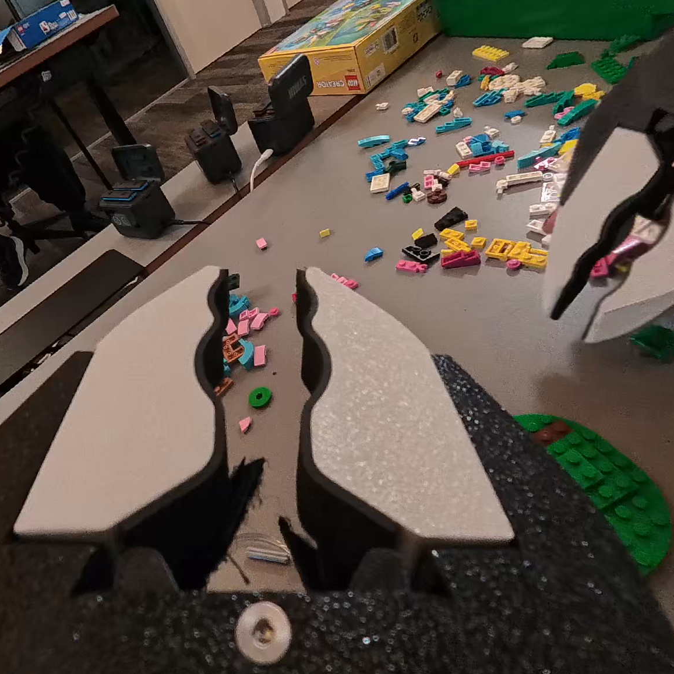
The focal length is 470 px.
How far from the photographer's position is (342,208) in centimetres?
44.2

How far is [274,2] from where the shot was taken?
159.26 inches

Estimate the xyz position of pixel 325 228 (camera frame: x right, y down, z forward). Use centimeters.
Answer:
(-1.3, -10.1, 42.9)

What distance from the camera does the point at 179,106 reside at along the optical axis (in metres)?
3.349

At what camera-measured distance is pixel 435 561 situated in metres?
0.065

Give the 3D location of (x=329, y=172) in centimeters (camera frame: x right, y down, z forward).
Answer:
(-1.1, -17.7, 49.6)

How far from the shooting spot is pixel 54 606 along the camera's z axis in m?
0.052

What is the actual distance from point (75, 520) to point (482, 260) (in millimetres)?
327

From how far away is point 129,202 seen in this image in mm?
483

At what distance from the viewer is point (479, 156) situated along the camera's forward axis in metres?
0.433

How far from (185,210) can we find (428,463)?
53.3 centimetres

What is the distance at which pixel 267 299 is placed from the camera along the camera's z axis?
15.16 inches

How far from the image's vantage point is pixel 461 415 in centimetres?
8.7

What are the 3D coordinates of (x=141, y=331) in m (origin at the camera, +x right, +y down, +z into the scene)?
(-0.042, -0.001, 0.095)
